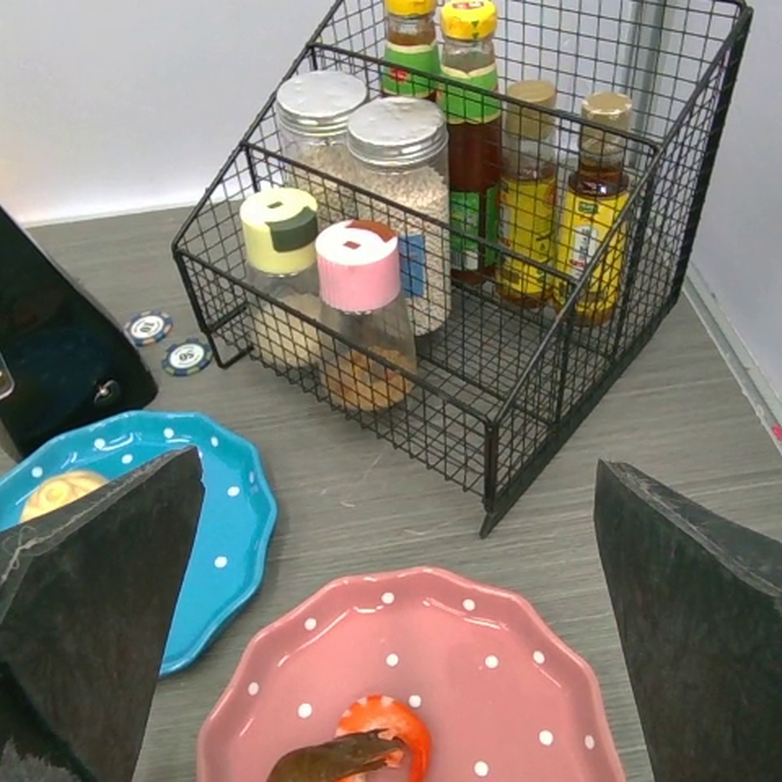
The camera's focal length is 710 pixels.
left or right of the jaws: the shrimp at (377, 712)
Left, judging by the image.
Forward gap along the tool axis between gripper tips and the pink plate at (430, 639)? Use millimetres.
The pink plate at (430, 639) is 55 mm ahead.
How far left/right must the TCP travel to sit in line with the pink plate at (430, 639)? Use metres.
Looks like 0.015 m to the right.
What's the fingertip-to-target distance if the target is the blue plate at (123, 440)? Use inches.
My estimate: 15.1 in.
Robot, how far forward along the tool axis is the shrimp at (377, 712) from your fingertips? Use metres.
The shrimp at (377, 712) is 0.014 m ahead.
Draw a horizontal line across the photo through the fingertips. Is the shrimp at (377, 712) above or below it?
In the photo, the shrimp at (377, 712) is below the fingertips.
